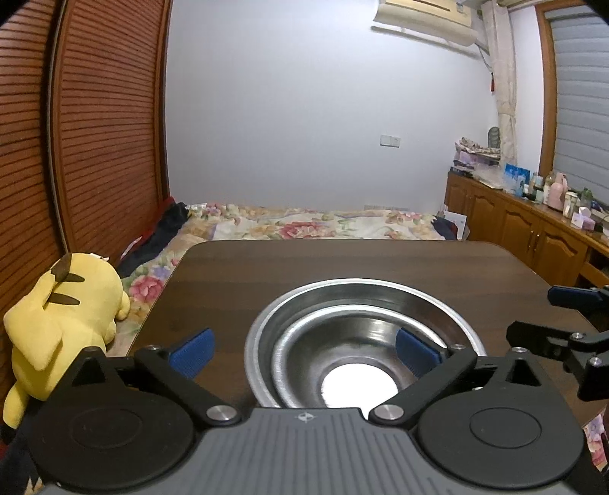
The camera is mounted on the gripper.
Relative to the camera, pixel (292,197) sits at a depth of 2.32 m.
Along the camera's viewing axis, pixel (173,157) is 2.09 m out.
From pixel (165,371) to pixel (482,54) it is 3.10 m.
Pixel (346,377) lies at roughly 0.22 m from the camera.
